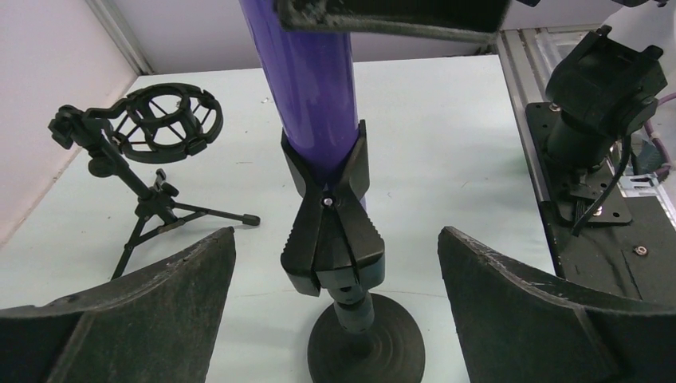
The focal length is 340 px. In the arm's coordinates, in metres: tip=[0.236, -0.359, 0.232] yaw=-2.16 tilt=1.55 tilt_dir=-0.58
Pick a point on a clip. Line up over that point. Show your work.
Clip: at (331, 239)
Going straight down, the gripper lands at: (336, 235)
Error right in the image ≈ 0.001 m
Error up in the image ≈ -0.010 m
Image right, in the arm's axes = (cos(yaw), sin(yaw)) = (cos(-2.16), sin(-2.16)) = (-0.556, -0.831)
Image up, in the arm's axes = (-sin(yaw), cos(yaw)) = (0.831, -0.556)
Move = error right · image right + error up · image up = 0.001 · (-0.556, -0.831) + (-0.010) · (0.831, -0.556) = (-0.009, 0.005) m
Goal = tip + move = (0.236, -0.359) + (-0.009, 0.005) = (0.227, -0.354) m
Length of the move = √((-0.009)² + 0.005²) = 0.010 m
Already lined up (within 0.02 m)? 0.010 < 0.02, so yes
